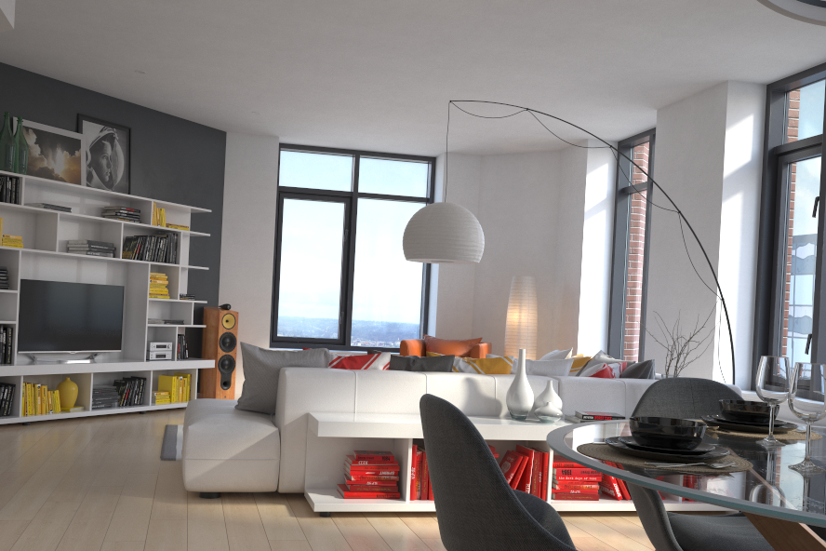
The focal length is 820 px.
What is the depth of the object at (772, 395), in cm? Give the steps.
Edges: (774, 356), (770, 447)
Actual size: about 23.2 cm
Size in pixels = sqrt((774 - 770)^2 + (447 - 356)^2) = 91 px
Depth = focal length * actual size / size in pixels = 820 * 23.2 / 91 = 209.1 cm
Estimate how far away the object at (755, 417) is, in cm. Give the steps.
Edges: (702, 417), (796, 426)
Actual size: about 27.2 cm
Size in pixels = sqrt((796 - 702)^2 + (426 - 417)^2) = 94 px
Depth = focal length * actual size / size in pixels = 820 * 27.2 / 94 = 237.3 cm
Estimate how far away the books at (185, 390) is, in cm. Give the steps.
Edges: (183, 373), (181, 401)
Actual size: about 28.8 cm
Size in pixels = sqrt((183 - 181)^2 + (401 - 373)^2) = 28 px
Depth = focal length * actual size / size in pixels = 820 * 28.8 / 28 = 843.4 cm
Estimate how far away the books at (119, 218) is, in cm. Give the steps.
Edges: (102, 215), (140, 219)
Actual size: about 36.5 cm
Size in pixels = sqrt((140 - 102)^2 + (219 - 215)^2) = 38 px
Depth = focal length * actual size / size in pixels = 820 * 36.5 / 38 = 787.6 cm
